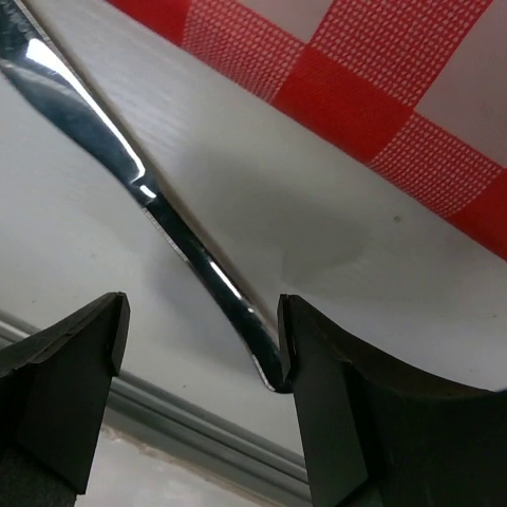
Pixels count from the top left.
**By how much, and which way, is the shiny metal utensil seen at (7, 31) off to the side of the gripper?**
That's 2.3 in to the left.

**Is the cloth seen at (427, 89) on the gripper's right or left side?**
The cloth seen at (427, 89)? right.

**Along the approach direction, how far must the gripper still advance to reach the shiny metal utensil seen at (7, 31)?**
The shiny metal utensil seen at (7, 31): 2.0 in.

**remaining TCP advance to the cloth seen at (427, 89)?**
0.3 in ahead.

